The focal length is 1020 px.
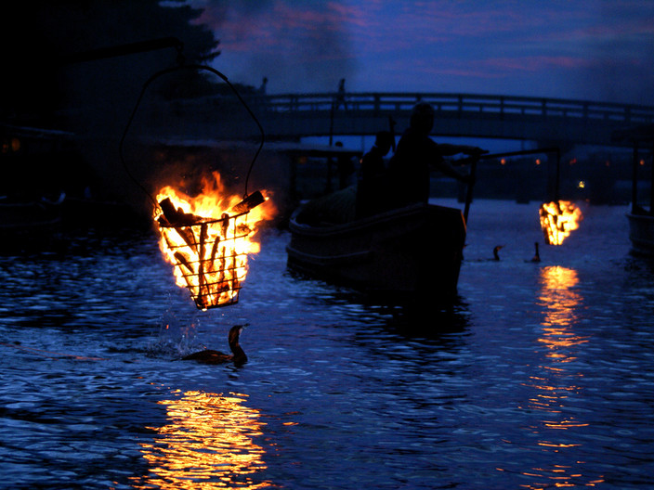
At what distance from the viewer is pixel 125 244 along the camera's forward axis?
30.1 meters

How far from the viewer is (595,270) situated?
23.3m

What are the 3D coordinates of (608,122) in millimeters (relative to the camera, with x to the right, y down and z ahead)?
(17339, -7513, 62790)

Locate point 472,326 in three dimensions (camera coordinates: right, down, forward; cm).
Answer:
(183, 102, 1282)

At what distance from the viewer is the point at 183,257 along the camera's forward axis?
7.88 metres

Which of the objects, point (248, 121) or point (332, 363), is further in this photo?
point (248, 121)

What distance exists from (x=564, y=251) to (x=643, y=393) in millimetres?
23266

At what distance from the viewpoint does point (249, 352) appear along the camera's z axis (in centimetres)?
1026

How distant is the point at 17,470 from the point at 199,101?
2018 inches

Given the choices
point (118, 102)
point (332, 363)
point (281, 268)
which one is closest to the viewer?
point (332, 363)

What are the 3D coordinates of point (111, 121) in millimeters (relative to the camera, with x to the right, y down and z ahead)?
(-10902, -6260, 51208)

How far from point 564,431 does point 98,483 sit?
3180 mm

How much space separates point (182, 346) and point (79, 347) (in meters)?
1.06

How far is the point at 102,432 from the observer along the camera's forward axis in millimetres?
6634

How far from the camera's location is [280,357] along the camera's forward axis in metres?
9.96

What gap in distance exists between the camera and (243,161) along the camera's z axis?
56.4 m

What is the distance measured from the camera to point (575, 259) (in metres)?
27.2

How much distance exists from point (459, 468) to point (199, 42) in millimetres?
74472

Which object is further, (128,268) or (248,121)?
(248,121)

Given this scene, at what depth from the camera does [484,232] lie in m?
45.7

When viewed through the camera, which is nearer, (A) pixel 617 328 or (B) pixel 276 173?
(A) pixel 617 328

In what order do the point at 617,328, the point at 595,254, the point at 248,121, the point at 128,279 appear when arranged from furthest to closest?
the point at 248,121 → the point at 595,254 → the point at 128,279 → the point at 617,328

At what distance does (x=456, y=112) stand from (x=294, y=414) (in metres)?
55.4
